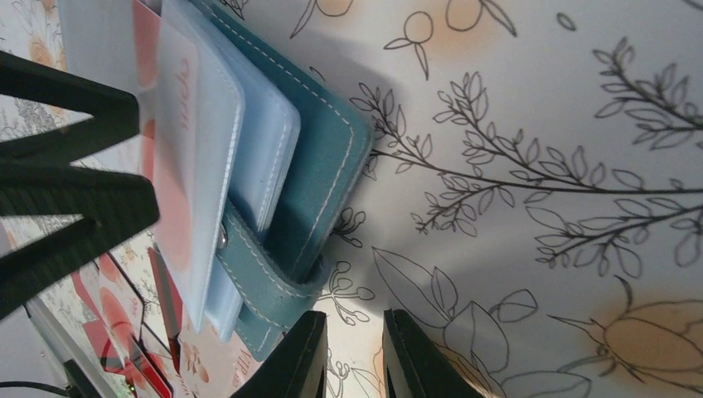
The estimated depth of the point at x=141, y=342 from the camera is 24.2cm.
The estimated depth of the point at x=404, y=109 from the camera is 7.5cm.
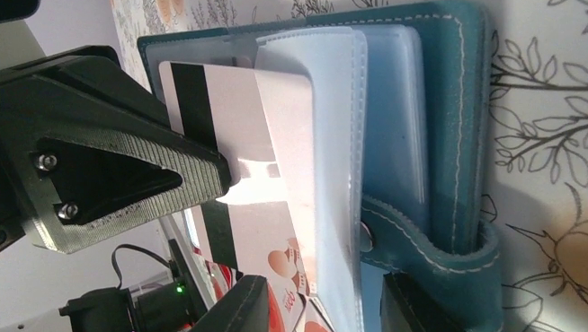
The estimated depth of the point at x=348, y=268 from the camera is 9.3cm.
The estimated depth of the point at x=176, y=87 from the camera is 13.2cm.
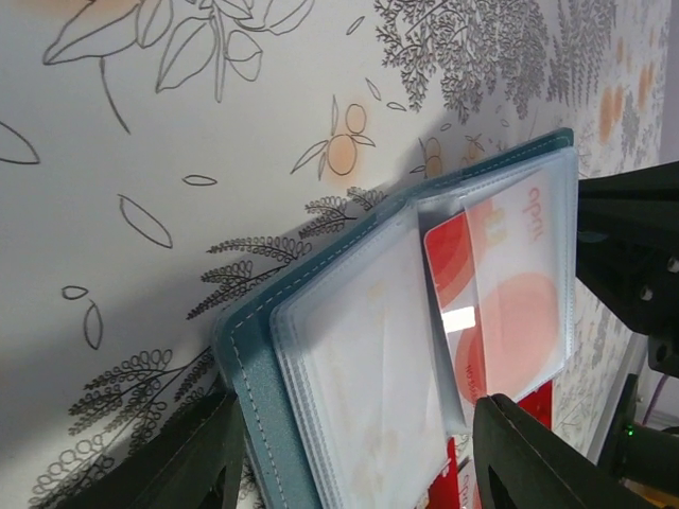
The estimated depth of the point at x=615, y=132 from the camera is 36.2cm.
The estimated depth of the point at x=550, y=69 from the camera is 23.0cm.
